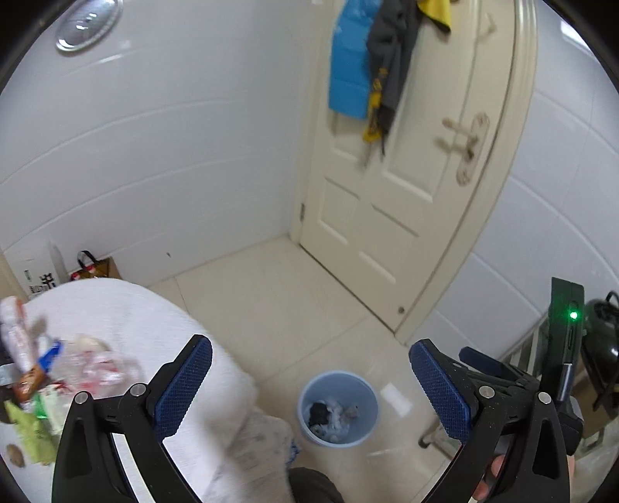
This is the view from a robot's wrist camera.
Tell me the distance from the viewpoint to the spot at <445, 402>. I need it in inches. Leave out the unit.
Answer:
2.8
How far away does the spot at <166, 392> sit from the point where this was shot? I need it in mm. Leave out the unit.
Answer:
65
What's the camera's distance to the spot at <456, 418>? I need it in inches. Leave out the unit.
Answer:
2.4
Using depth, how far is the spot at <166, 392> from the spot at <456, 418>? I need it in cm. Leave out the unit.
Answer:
10.2
